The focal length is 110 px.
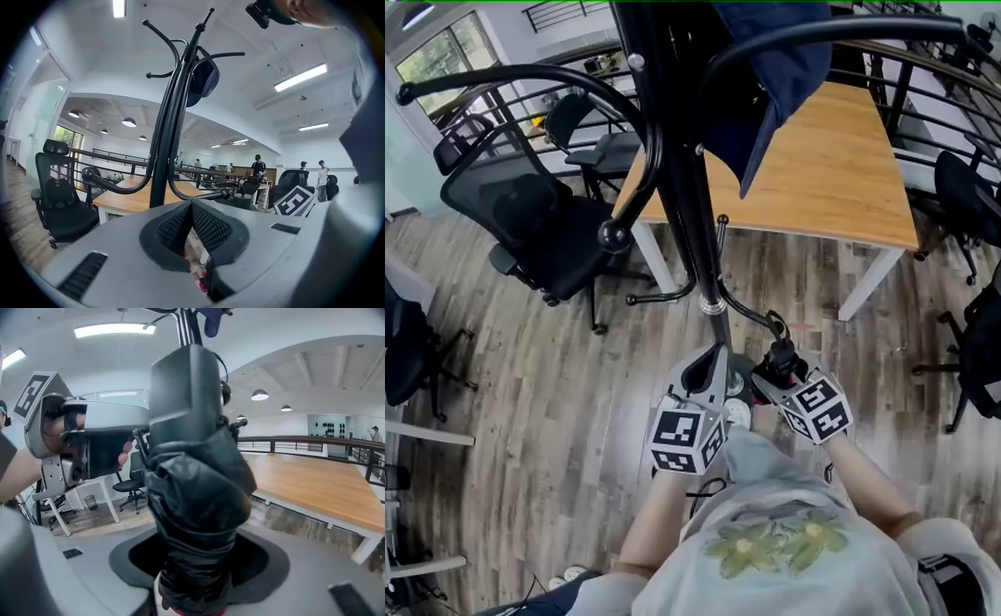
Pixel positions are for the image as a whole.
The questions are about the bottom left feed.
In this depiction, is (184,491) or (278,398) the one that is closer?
(184,491)

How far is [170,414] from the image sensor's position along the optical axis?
6.9cm

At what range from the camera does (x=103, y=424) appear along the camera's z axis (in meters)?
0.093

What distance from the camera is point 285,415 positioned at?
401.5 centimetres

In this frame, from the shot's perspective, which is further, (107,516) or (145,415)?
(107,516)

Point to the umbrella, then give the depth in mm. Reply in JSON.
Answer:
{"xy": [197, 502], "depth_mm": 60}

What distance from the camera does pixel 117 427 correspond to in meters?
0.102

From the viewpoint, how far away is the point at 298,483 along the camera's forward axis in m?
0.453

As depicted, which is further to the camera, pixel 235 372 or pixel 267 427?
pixel 267 427

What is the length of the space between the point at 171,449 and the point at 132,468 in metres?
2.477

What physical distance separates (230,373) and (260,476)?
205.0 centimetres

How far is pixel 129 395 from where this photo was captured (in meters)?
2.317

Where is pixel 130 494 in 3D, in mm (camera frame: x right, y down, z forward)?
(-1310, 662, 2095)

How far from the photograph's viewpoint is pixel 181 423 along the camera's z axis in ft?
0.219

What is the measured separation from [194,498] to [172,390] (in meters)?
0.071

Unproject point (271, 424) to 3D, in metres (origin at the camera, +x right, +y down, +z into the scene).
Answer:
(3.954, -1.970, 4.685)

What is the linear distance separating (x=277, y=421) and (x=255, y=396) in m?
2.758

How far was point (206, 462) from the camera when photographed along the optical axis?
0.064 metres
